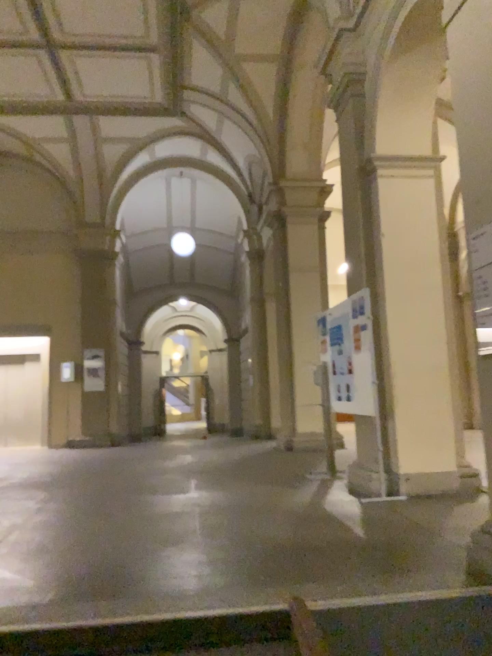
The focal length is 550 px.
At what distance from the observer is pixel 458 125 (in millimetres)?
3045

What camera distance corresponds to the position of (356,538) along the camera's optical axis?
3602mm

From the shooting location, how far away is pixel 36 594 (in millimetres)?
2859

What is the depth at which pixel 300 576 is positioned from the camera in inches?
114

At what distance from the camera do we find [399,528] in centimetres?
380

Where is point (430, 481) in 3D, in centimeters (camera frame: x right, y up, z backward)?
(166, -143, -488)

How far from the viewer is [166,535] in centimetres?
385

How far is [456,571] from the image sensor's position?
9.48 ft

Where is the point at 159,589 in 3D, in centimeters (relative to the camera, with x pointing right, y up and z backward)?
(-44, -139, -283)

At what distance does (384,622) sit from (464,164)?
2385mm

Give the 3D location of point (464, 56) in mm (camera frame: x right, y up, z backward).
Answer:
(1183, 1430, -2959)

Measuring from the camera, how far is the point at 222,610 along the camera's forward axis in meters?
2.55

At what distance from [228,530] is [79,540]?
3.39ft

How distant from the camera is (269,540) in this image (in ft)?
11.9
